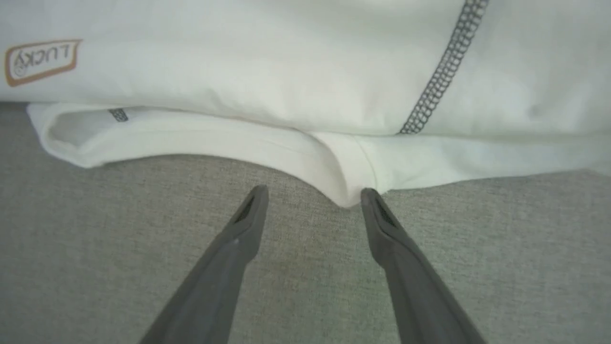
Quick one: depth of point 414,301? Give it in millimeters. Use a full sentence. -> The distance from the camera to point 414,301 is 62 mm.
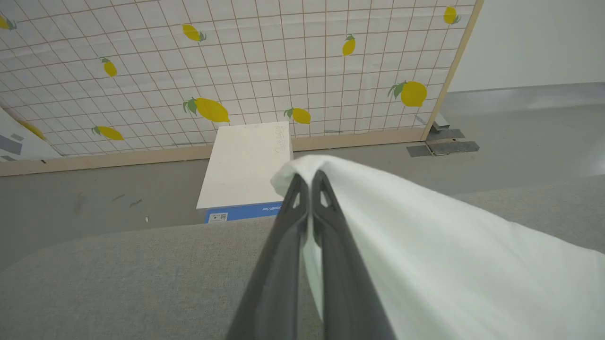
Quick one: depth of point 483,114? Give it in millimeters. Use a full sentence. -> The distance from the camera to point 483,114 is 898 mm.
